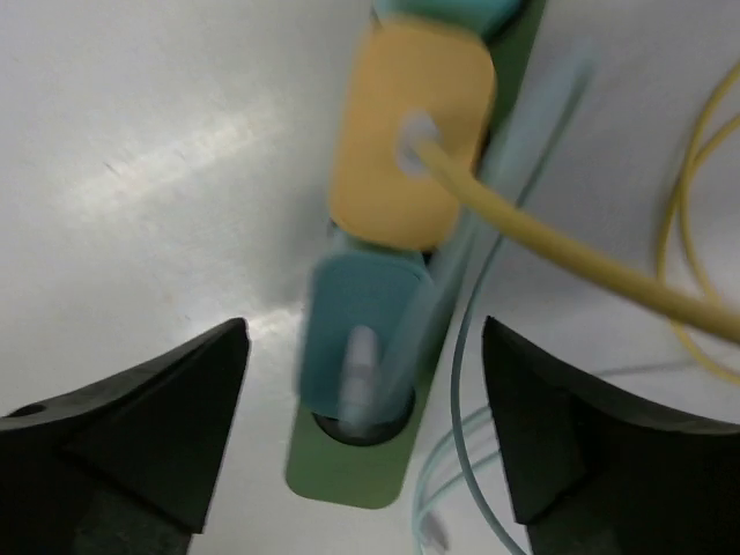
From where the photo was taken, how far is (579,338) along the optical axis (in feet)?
0.60

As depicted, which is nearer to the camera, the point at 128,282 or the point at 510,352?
the point at 510,352

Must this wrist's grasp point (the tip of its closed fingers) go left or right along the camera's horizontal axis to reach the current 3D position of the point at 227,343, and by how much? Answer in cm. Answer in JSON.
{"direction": "left", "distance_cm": 3.9}

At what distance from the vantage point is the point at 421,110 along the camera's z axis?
8.6 centimetres

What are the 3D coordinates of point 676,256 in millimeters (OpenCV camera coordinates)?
(114, -7, 172)

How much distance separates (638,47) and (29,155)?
0.22m

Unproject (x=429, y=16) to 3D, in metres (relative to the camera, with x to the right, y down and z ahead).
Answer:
(0.010, -0.049, 0.085)

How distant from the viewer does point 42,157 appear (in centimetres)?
16.2

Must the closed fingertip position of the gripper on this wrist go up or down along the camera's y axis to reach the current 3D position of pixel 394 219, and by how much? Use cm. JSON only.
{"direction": "up", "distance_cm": 3.0}

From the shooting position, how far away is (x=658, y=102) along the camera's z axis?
6.10 inches

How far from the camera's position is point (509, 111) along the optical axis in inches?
5.25

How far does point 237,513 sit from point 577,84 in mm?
232

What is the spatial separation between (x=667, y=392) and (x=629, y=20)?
14.6cm

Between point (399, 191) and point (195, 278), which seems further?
point (195, 278)

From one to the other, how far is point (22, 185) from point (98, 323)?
0.191 ft

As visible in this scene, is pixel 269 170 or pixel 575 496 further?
pixel 269 170

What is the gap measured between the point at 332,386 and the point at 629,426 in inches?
2.53

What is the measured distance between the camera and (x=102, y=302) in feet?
0.59

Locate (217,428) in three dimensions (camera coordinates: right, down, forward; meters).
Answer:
(-0.044, 0.042, 0.124)

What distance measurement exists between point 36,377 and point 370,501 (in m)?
0.15

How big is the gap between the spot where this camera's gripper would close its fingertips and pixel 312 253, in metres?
0.04

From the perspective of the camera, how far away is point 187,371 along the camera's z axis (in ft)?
0.35

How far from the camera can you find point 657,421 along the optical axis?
0.07 m

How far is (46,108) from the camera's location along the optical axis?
0.16m

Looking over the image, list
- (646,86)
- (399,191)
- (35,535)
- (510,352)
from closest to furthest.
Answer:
(35,535) → (399,191) → (510,352) → (646,86)

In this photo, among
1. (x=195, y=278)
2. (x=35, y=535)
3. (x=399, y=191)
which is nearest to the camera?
(x=35, y=535)

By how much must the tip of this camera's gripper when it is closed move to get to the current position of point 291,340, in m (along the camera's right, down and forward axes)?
(-0.030, 0.008, 0.035)
